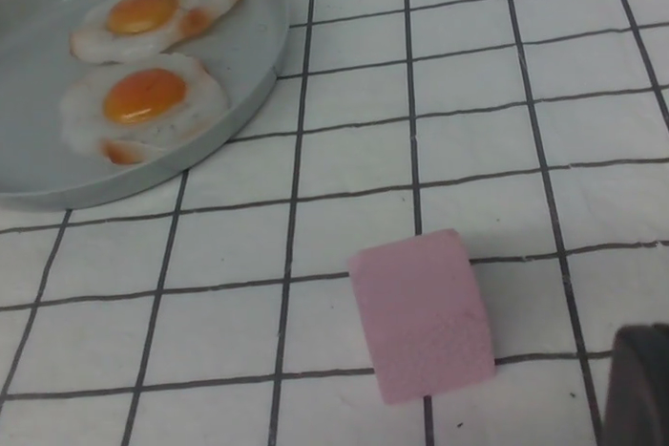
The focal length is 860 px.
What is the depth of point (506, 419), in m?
0.257
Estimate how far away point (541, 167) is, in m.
0.327
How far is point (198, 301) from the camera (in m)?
0.313
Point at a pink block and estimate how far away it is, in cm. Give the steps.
Position in the image: (423, 314)
Edges: (404, 240), (443, 392)
Size in the image = √((443 - 404)² + (392 - 240)²) = 157 px
Real size ≈ 4.8 cm
Distance = focal length · real size / size in the image = 860 · 4.8 / 157 = 26.3 cm
